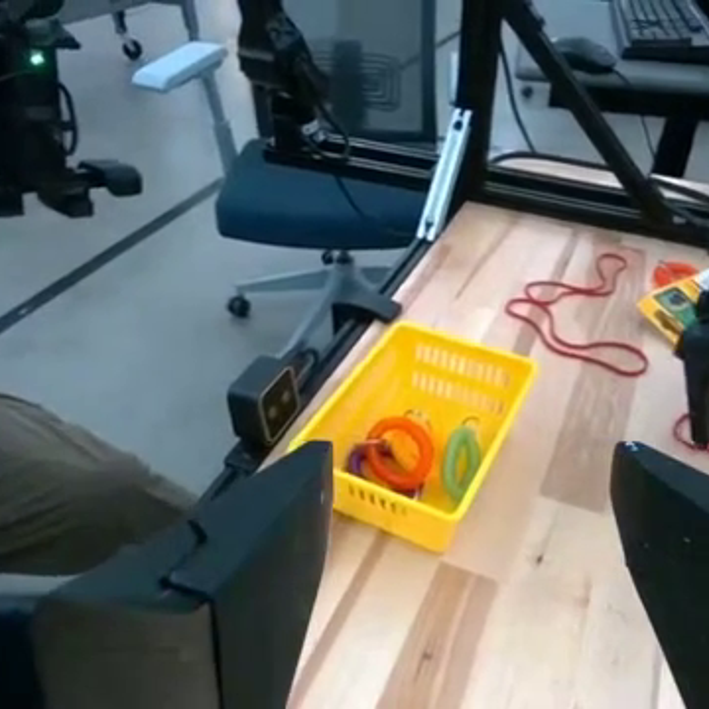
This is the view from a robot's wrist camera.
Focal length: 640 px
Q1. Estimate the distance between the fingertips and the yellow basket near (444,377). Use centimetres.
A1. Around 37.5 centimetres to the yellow basket near (444,377).

